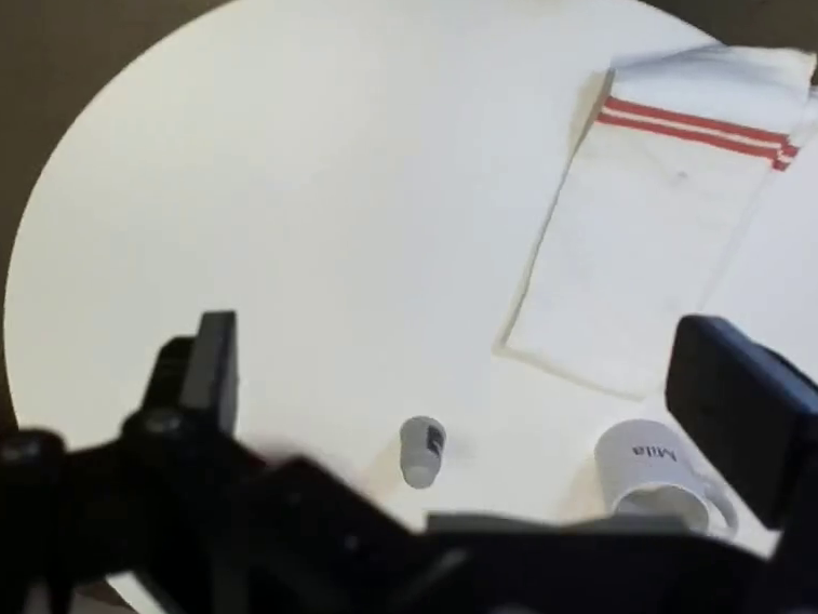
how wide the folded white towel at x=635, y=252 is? roughly 153mm
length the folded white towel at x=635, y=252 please roughly 324mm
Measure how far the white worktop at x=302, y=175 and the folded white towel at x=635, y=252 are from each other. roughly 308mm
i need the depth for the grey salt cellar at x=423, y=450 roughly 773mm
